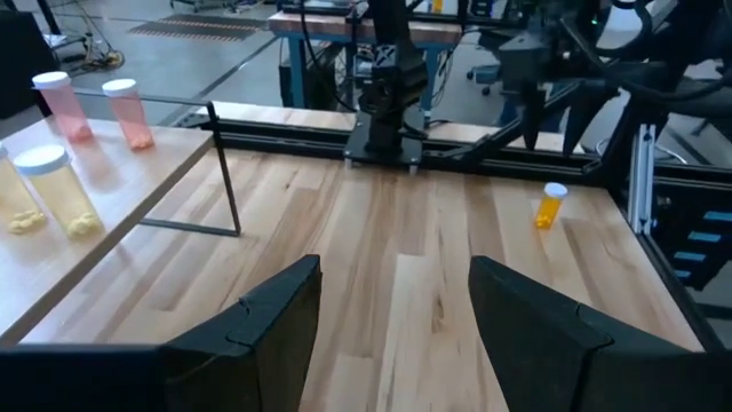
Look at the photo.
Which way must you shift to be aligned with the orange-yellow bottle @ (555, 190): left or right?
right
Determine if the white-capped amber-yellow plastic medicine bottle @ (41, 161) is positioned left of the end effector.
yes
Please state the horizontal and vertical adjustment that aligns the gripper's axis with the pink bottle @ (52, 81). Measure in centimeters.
29.7 centimeters left; 5.0 centimeters up
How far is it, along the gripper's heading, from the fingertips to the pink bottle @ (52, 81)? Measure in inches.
10.0 inches
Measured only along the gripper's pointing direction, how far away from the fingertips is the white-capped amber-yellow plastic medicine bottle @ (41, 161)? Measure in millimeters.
125 millimeters
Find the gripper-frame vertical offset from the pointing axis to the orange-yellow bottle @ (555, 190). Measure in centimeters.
8.4 centimeters down
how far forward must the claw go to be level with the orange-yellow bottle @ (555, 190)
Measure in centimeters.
35.6 centimeters
